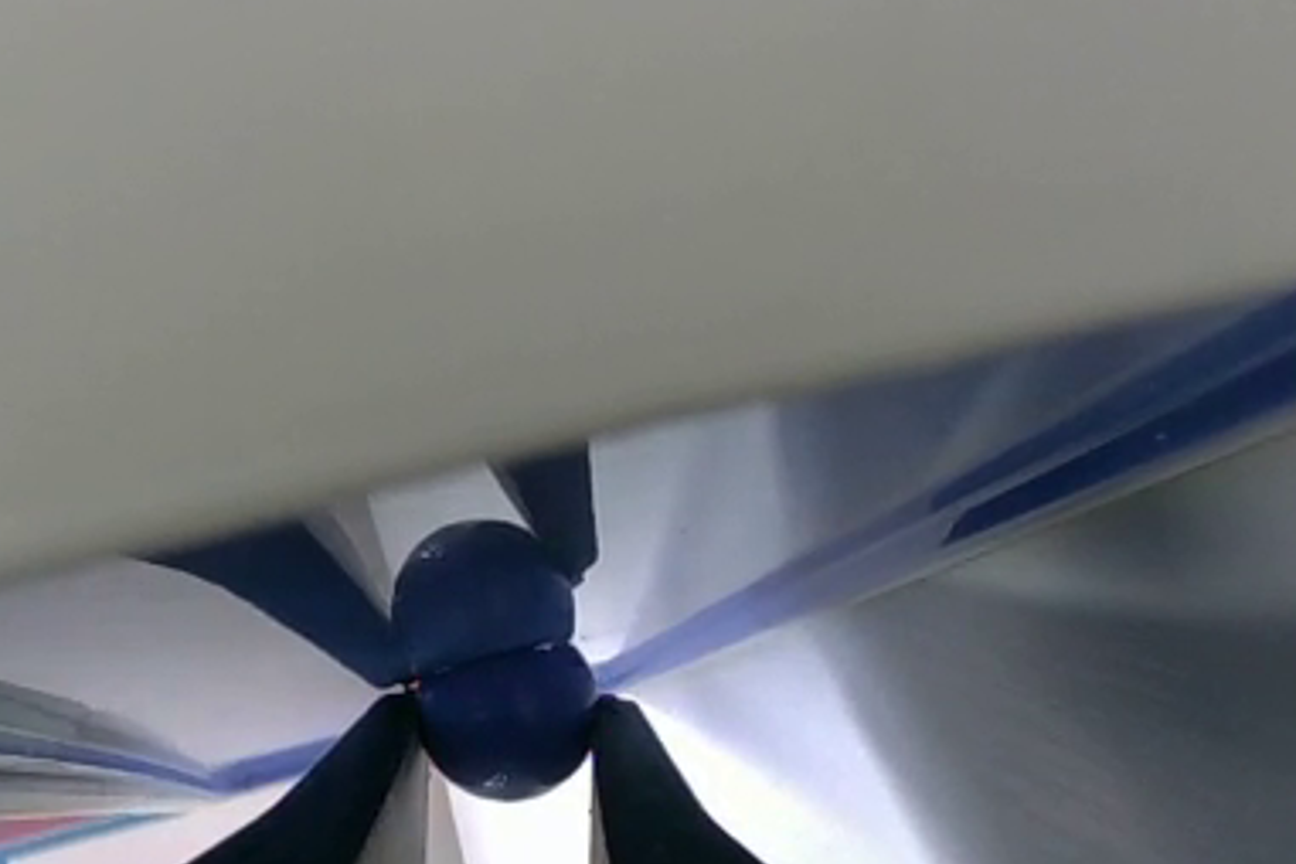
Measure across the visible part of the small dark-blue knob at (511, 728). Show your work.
True size ≈ 1.5 cm
Edge pixels: (501, 656), (522, 797)
Size in the image = √((522 − 501)² + (797 − 656)²) = 143 px
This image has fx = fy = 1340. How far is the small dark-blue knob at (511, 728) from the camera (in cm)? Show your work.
Distance from the camera = focal length × true size ÷ size in the image = 1340 × 1.5 ÷ 143 = 14.1 cm
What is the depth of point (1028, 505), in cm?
10.4
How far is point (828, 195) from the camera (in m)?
0.048
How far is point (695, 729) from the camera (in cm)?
22.4
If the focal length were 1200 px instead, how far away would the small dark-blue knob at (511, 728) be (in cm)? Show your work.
Distance from the camera = focal length × true size ÷ size in the image = 1200 × 1.5 ÷ 143 = 12.6 cm
